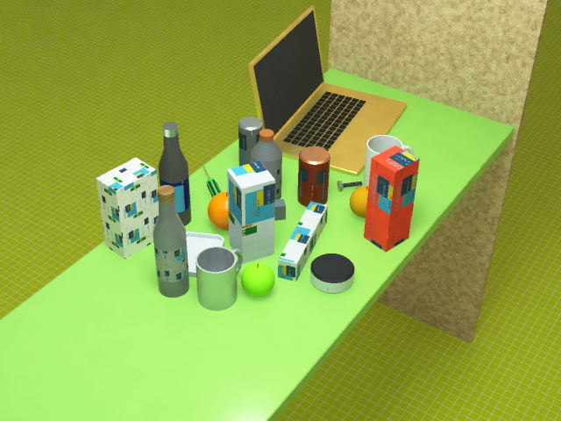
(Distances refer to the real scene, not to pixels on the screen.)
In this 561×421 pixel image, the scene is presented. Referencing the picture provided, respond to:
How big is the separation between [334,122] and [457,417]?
0.906 m

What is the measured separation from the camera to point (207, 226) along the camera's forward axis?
5.778ft

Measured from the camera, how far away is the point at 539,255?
288.3 cm

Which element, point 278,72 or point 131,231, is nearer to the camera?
point 131,231

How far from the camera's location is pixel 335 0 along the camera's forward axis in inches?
86.47

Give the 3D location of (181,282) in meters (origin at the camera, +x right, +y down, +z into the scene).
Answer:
(-0.186, 0.135, 1.575)

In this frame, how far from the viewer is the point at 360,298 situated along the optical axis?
5.239ft

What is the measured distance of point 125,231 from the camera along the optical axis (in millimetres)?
1641

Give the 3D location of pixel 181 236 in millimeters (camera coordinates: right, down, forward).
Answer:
(-179, 47, 1515)

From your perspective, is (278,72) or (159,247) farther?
(278,72)

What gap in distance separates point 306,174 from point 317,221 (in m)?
0.116

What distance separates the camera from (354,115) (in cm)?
209.7

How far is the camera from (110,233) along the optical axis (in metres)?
1.668

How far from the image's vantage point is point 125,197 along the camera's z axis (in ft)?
5.244

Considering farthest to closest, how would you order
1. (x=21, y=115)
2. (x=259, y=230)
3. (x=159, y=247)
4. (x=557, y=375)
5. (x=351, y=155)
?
(x=21, y=115) → (x=557, y=375) → (x=351, y=155) → (x=259, y=230) → (x=159, y=247)

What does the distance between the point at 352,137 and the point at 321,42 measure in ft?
7.229

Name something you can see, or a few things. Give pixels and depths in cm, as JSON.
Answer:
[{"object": "box", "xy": [391, 197], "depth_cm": 162.0}]

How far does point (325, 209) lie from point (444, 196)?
0.297 metres
